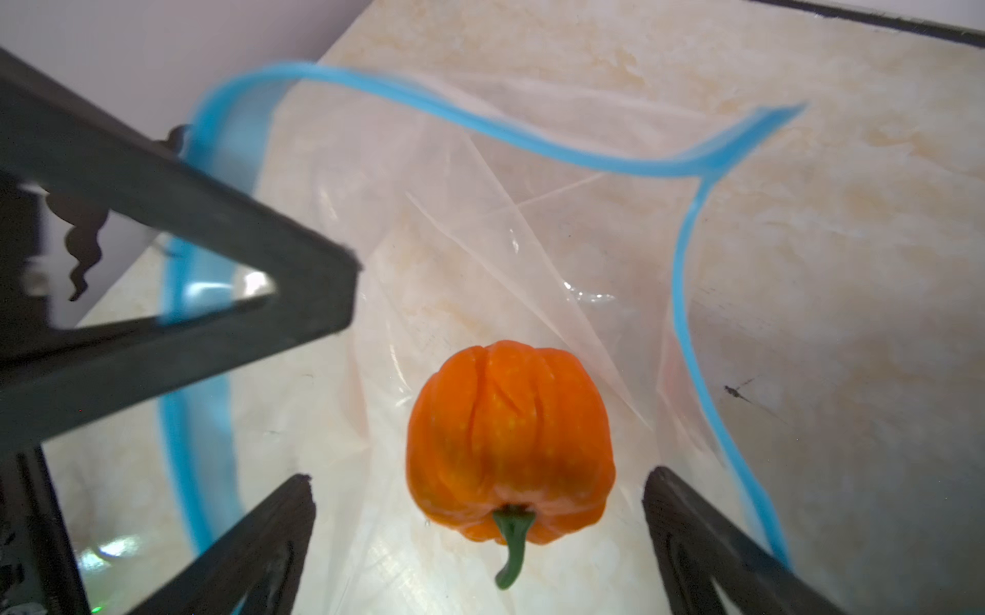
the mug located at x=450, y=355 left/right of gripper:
can't see any mug
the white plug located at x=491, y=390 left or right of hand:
no white plug in view
pumpkin pixel:
x=509, y=442
